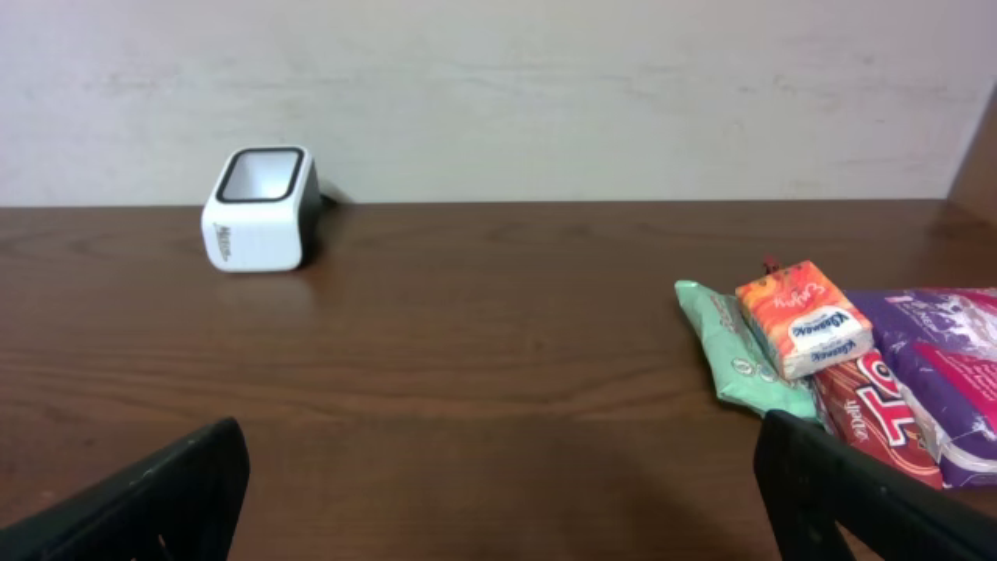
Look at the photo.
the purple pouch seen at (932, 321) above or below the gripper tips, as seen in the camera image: above
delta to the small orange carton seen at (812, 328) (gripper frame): right: 193 mm, then down: 84 mm, then forward: 196 mm
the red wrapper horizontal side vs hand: right
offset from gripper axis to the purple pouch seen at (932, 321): right: 274 mm, then down: 84 mm
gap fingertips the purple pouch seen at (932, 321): 353 mm
